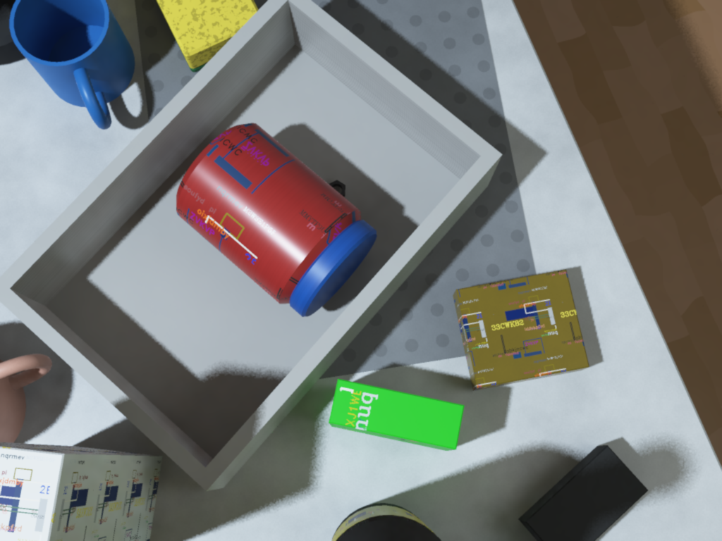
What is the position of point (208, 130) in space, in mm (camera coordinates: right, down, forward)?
(-117, -108, 707)

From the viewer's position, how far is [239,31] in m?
0.653

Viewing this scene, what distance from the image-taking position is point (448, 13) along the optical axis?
0.737m

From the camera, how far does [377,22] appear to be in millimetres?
736

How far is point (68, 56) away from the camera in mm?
726

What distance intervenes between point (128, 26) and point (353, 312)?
12.33 inches

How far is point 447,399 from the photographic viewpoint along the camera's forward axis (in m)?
0.676

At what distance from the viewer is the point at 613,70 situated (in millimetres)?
1385

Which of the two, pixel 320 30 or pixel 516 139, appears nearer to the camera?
pixel 320 30

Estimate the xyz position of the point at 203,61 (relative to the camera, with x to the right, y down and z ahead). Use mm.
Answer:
(-123, -163, 716)

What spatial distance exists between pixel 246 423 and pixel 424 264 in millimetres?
189

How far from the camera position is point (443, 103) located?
28.42 inches

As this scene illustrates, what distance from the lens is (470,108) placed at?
2.365 feet

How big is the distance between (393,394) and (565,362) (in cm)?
13.5

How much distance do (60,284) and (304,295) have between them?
19.6cm

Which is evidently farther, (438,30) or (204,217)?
(438,30)

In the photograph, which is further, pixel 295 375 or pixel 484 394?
pixel 484 394

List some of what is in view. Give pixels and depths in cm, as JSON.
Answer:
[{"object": "jar", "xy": [273, 218], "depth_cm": 61.0}, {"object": "mug", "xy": [68, 41], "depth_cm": 72.9}]
